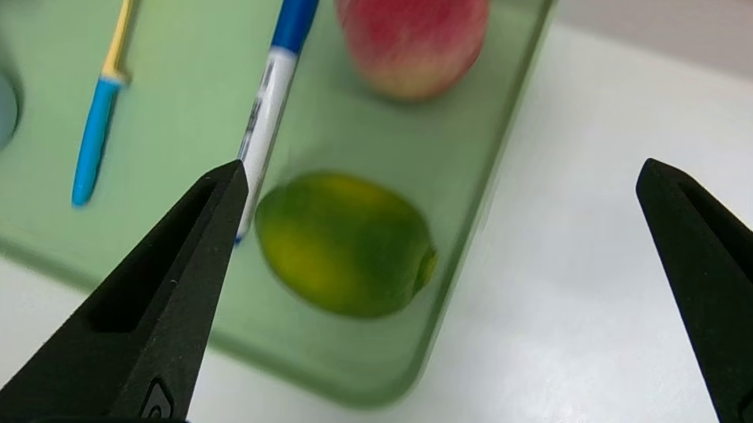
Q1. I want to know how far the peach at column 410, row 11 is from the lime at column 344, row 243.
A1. 99 millimetres.

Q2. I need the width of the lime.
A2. 85 millimetres.

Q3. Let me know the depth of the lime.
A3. 215 millimetres.

